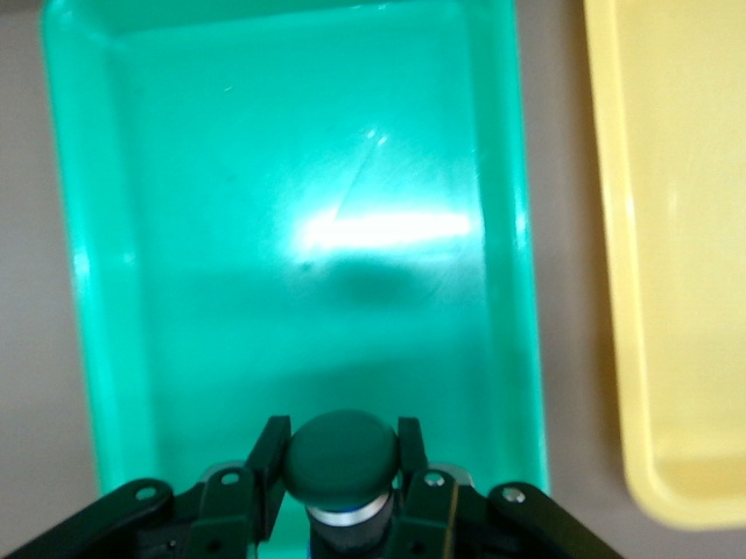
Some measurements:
<question>Across, is the green button bigger than 2 cm? True or false?</question>
<answer>true</answer>
<question>Tell me how far into the scene the green button sits, measured from the camera.</question>
<answer>13.4 cm or so.</answer>
